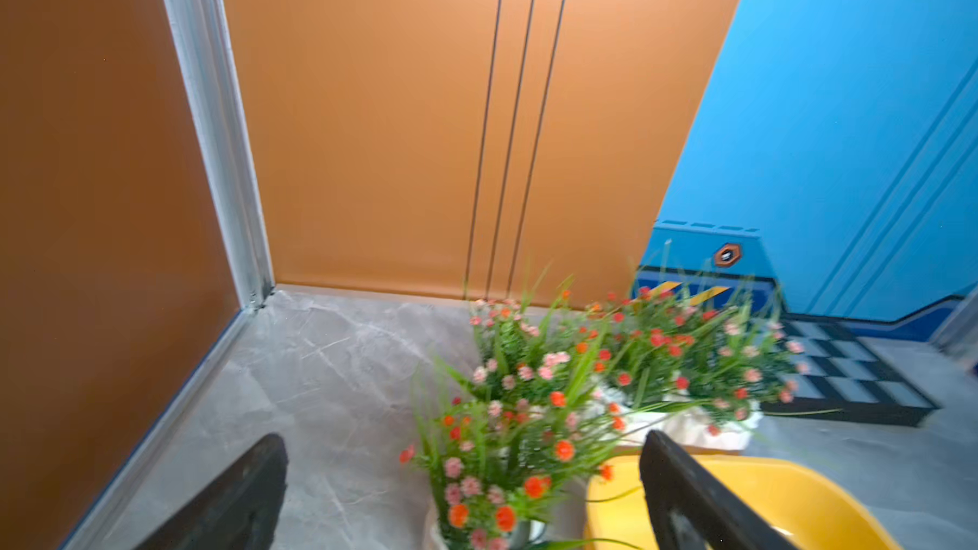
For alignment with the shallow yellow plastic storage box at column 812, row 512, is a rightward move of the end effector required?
yes
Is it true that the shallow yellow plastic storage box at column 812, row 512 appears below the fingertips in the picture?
yes
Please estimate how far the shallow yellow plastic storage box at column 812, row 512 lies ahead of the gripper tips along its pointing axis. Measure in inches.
5.1
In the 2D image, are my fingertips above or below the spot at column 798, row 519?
above
